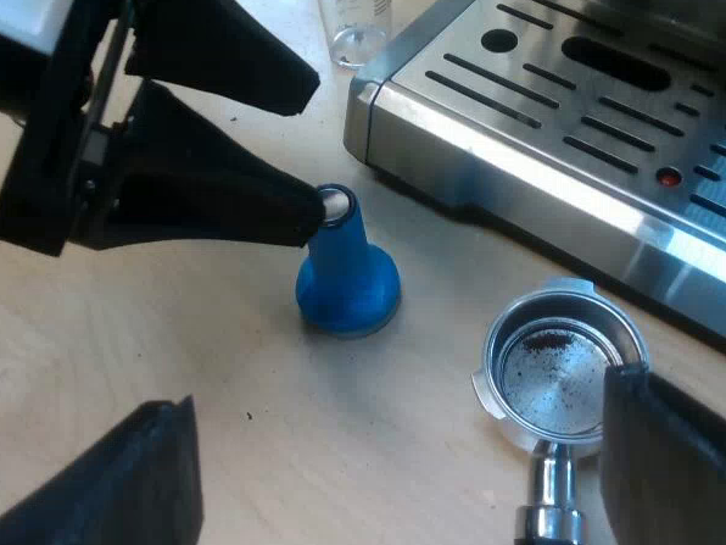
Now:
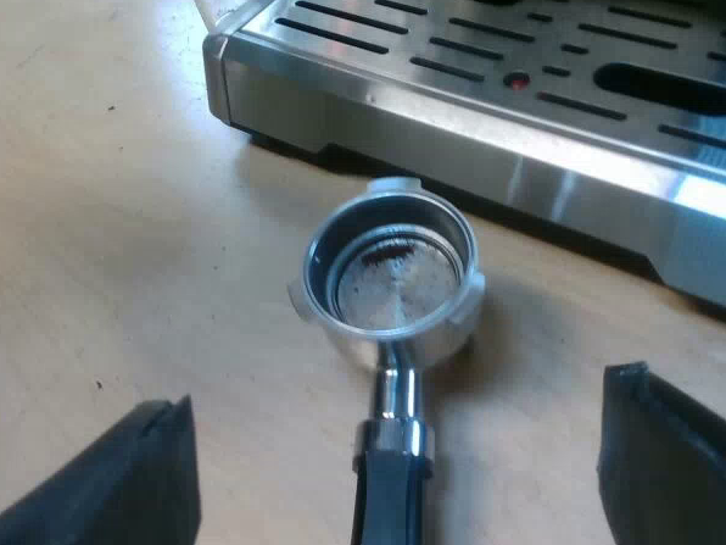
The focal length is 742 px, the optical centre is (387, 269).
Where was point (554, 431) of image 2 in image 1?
hidden
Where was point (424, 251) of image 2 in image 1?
[583, 344]
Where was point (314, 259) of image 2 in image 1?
[493, 350]
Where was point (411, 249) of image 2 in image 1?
[570, 340]
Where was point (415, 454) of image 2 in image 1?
[576, 540]
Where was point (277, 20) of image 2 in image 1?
[426, 72]
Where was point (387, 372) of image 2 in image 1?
[547, 460]
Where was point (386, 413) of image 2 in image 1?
[546, 500]
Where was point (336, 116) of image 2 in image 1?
[483, 181]
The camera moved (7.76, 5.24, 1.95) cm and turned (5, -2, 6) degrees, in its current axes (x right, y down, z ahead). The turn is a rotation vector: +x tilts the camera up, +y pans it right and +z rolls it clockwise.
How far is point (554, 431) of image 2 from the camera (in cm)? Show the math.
Match in image 1: hidden, so can't triangulate
Depth by eye ≈ 26.6 cm
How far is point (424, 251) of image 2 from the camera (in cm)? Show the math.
Match in image 1: (583, 344)
Lens distortion: small
Without the rotation = (583, 344) rotated by (-5, 2, -6) degrees = (624, 388)
Shift in x = 624 - 424 = 200 px
Pixels from centre = 624 - 387 = 237 px
Depth = (focal length · move right - pixels from centre · move ahead) / shift = (742 · 7.76 - 237 · 1.95) / 200 = (5757.92 - 462.15) / 200 = 5295.77 / 200 = 26.5 cm
